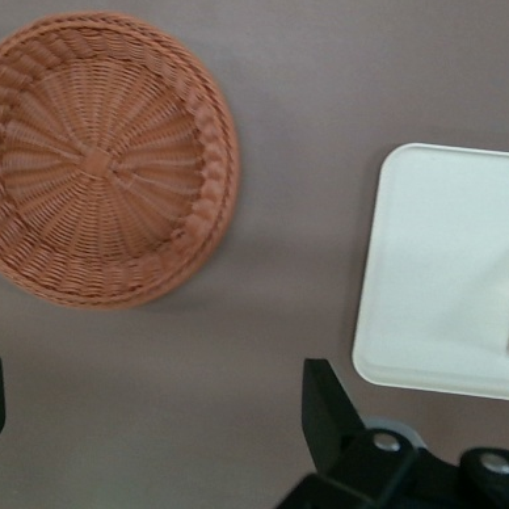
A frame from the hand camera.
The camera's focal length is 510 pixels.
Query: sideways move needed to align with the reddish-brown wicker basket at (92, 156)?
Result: left by 3.7 inches
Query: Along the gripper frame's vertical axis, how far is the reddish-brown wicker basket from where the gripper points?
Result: up by 1.4 inches
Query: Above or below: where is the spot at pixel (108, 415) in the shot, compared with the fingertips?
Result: below
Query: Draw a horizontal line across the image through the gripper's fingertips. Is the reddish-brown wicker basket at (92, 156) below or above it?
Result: above
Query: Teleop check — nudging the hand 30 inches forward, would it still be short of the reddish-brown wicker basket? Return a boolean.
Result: false
